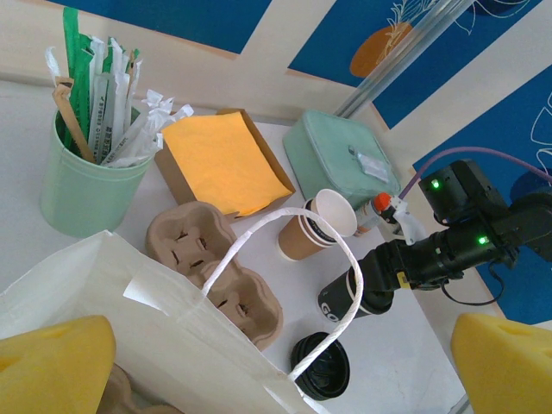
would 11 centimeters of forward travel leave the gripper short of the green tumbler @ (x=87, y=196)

yes

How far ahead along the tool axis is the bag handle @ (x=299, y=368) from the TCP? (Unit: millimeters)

Close to 74 millimeters.

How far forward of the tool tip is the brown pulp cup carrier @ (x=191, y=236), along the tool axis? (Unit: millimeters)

Estimated 345 millimeters.

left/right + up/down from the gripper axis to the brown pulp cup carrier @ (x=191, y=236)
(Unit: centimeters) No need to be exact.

Move 13 centimeters left and 18 centimeters down.

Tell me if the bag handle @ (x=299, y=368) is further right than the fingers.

yes

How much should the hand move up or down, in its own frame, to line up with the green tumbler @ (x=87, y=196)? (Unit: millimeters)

It's 77 millimeters down.

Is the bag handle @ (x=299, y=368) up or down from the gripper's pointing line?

It's down.

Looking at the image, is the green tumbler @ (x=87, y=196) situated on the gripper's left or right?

I'm going with left.

